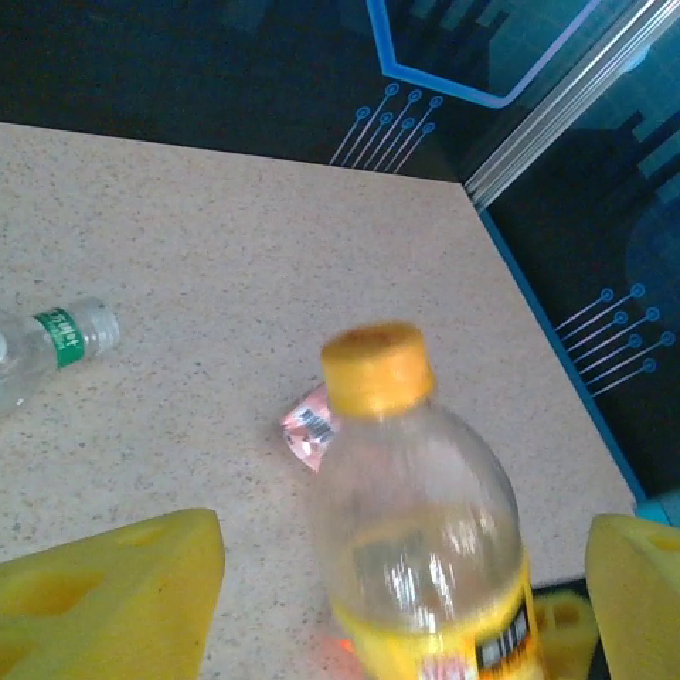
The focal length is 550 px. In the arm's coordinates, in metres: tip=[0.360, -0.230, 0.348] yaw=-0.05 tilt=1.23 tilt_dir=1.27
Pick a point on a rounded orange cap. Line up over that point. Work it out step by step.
Rounded orange cap: pixel (378, 366)
Going straight down, the gripper lands: below the picture
Error right in the picture: about 0.007 m
Error up in the picture: about 0.053 m
Picture right, in the arm's axes = (cos(yaw), sin(yaw)) = (cos(-0.05), sin(-0.05)) = (0.999, -0.050)
Picture up, in the arm's axes = (-sin(yaw), cos(yaw)) = (0.050, 0.999)
Move = error right * picture right + error up * picture up = 0.007 * (0.999, -0.050) + 0.053 * (0.050, 0.999) = (0.010, 0.053) m
Target = tip + move = (0.360, -0.230) + (0.010, 0.053) = (0.370, -0.177) m
Length of the move = sqrt(0.010^2 + 0.053^2) = 0.054 m
Lined up before moving (within 0.02 m)? 0.054 >= 0.02, so no
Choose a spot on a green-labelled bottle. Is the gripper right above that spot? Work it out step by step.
Green-labelled bottle: pixel (26, 352)
Going straight down, the gripper lands: below the picture
Error right in the picture: about -0.092 m
Error up in the picture: about 0.174 m
Picture right, in the arm's axes = (cos(yaw), sin(yaw)) = (cos(-0.05), sin(-0.05)) = (0.999, -0.050)
Picture up, in the arm's axes = (-sin(yaw), cos(yaw)) = (0.050, 0.999)
Move = error right * picture right + error up * picture up = -0.092 * (0.999, -0.050) + 0.174 * (0.050, 0.999) = (-0.083, 0.178) m
Target = tip + move = (0.360, -0.230) + (-0.083, 0.178) = (0.277, -0.052) m
Length of the move = sqrt((-0.083)^2 + 0.178^2) = 0.196 m
Lined up (within 0.02 m)? 0.196 >= 0.02, so no
